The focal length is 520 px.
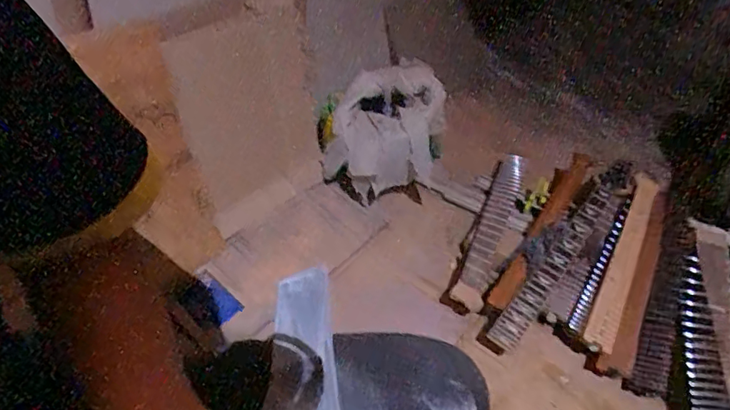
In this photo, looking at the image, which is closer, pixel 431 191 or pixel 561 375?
pixel 561 375

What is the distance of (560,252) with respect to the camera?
3.648ft

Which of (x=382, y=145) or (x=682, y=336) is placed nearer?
(x=682, y=336)

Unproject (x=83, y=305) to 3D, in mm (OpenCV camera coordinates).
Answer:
(-196, 70, 360)

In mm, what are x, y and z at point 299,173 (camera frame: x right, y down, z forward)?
(-173, -84, 1370)

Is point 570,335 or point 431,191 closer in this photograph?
point 570,335

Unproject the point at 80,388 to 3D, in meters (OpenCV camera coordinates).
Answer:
(-0.198, 0.128, 0.361)

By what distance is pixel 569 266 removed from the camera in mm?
1099

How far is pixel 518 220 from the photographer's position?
1.273 m

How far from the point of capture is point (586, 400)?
1.001 meters

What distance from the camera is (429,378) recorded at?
0.403m

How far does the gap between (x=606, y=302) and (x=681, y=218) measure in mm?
342

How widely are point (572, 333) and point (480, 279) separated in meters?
0.221

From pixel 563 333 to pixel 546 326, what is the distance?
1.41 inches

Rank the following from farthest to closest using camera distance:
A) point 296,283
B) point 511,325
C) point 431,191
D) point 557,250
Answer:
point 431,191
point 557,250
point 511,325
point 296,283

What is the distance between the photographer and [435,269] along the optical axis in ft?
4.013

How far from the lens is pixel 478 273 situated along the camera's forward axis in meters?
1.167

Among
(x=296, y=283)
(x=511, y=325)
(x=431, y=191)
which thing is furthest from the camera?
(x=431, y=191)

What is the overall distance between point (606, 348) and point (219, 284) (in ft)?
2.679

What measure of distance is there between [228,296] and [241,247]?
12.0cm

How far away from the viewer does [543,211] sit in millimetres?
1238

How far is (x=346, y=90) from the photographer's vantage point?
1265 millimetres

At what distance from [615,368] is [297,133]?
0.907 metres
